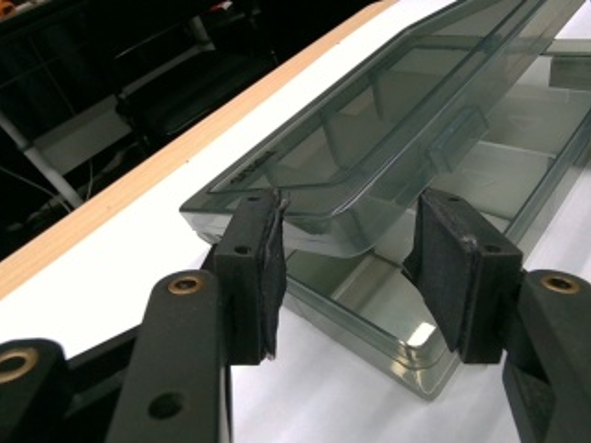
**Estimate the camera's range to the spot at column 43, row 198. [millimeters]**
1709 millimeters

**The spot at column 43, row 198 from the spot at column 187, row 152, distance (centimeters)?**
160.1 centimeters

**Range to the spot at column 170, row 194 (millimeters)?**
309 millimeters

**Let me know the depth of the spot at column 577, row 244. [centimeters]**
16.2 centimeters

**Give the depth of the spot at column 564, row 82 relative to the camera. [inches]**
8.4 inches

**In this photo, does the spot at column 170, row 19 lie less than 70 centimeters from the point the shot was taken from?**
Nope

